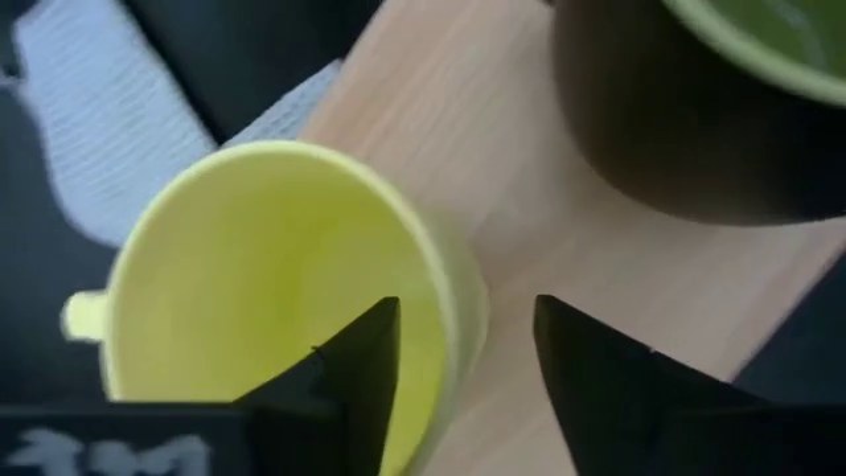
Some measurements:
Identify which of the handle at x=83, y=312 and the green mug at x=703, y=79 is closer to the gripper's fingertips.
green mug
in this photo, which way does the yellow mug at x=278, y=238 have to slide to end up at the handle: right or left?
left
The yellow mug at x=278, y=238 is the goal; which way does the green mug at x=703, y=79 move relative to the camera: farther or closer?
farther
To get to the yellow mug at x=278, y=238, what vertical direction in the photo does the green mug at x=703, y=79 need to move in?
down
